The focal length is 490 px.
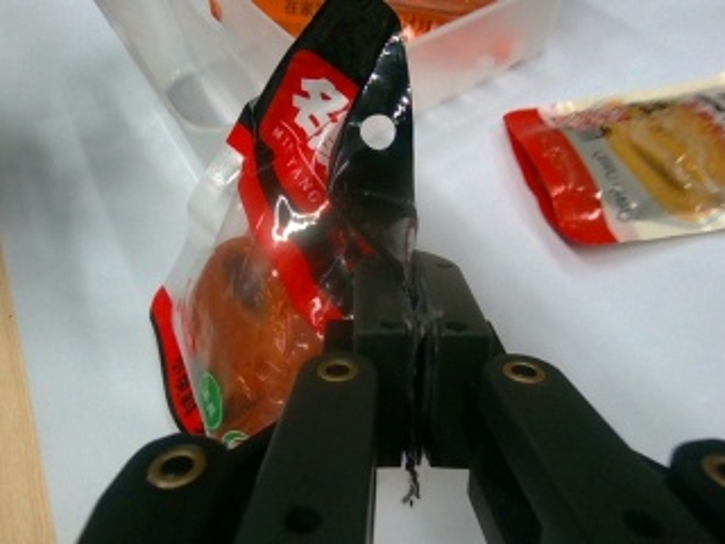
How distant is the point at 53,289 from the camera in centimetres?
22.8

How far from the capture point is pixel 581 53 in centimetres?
29.3

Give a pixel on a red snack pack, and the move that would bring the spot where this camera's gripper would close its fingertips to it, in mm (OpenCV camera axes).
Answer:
(263, 282), offset (-31, -4, 9)

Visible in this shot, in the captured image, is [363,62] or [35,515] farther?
[35,515]

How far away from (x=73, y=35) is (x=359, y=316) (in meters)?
0.384

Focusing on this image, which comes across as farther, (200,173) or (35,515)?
(200,173)

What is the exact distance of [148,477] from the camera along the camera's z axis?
5.4 cm

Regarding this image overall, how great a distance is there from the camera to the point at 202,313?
144mm

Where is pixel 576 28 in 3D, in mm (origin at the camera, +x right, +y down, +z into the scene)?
(133, -152, 307)

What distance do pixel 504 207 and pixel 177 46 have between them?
0.219 metres

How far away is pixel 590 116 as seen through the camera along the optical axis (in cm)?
24.0

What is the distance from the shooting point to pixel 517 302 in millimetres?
205

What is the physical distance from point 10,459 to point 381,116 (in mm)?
213

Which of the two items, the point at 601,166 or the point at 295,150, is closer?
the point at 295,150

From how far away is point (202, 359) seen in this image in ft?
0.451

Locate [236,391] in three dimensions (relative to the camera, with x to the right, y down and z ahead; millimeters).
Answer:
(-31, 29, 121)

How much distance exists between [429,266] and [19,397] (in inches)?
8.32

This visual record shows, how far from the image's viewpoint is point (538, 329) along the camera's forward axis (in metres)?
0.198
